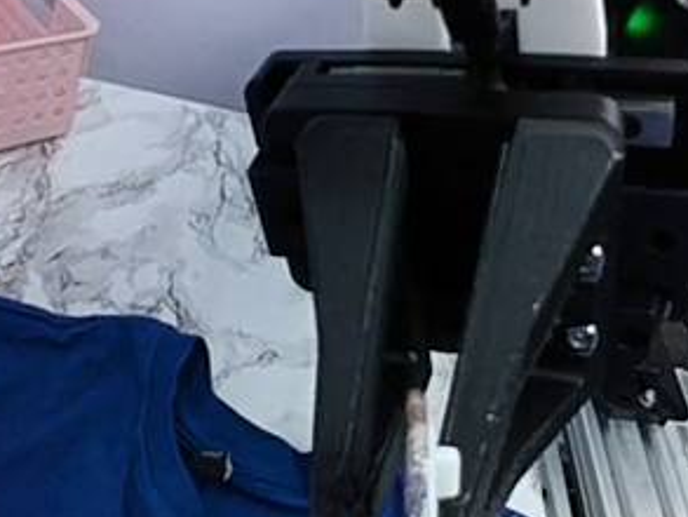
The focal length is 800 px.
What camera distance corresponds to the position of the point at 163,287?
0.453 meters

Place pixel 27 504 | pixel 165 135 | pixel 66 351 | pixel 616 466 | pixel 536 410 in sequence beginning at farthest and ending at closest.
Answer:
pixel 165 135
pixel 616 466
pixel 66 351
pixel 27 504
pixel 536 410

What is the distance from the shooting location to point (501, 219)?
129mm

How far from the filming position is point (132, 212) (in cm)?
49.6

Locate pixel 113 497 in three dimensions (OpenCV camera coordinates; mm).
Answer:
(-103, 106, 338)

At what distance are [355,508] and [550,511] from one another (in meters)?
0.336

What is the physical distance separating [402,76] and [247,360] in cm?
29.0

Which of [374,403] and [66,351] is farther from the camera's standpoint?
[66,351]

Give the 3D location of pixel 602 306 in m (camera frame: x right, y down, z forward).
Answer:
(0.051, 0.010, 0.153)

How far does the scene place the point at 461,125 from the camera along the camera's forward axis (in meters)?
0.145

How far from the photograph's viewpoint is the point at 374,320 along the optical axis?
0.130m

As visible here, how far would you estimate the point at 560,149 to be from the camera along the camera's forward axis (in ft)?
0.434

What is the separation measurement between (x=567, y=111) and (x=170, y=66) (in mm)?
591

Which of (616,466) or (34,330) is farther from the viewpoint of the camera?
(616,466)

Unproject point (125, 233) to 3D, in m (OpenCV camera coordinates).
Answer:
(-0.134, -0.014, 0.481)

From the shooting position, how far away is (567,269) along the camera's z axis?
125mm

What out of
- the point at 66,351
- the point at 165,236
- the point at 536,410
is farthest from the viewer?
the point at 165,236

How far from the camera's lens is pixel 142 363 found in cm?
38.3

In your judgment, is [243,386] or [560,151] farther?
[243,386]

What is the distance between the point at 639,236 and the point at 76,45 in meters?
0.425

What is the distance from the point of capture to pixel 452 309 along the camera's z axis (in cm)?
17.8

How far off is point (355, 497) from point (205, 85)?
0.614 meters

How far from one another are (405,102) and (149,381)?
0.263 metres
